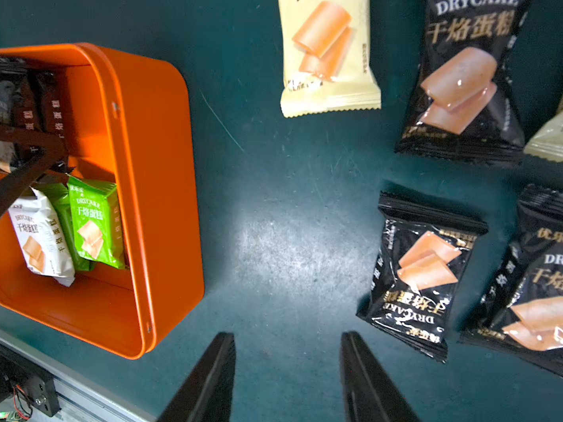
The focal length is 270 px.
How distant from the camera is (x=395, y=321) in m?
0.16

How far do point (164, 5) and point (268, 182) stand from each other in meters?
0.13

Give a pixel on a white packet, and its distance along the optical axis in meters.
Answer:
(36,234), 0.225 meters

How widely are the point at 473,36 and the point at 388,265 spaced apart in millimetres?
107

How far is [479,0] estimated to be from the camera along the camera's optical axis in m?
0.10

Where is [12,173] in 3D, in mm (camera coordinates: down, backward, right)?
(-22, -164, -171)

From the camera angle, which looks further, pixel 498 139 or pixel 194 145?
pixel 194 145

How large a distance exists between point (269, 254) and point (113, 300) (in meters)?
0.16

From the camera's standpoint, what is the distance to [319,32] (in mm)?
132

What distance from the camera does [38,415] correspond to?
16.52 inches

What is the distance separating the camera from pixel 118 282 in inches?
10.18

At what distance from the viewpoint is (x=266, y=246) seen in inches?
7.71

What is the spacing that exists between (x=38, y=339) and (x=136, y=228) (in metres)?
0.36

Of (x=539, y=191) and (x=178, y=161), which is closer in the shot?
(x=539, y=191)

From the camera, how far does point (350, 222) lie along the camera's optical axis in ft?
0.56

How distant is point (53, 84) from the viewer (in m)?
0.20

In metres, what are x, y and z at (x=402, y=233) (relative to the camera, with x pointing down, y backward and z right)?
(0.011, -0.145, 0.065)

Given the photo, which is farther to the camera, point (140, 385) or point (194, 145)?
point (140, 385)
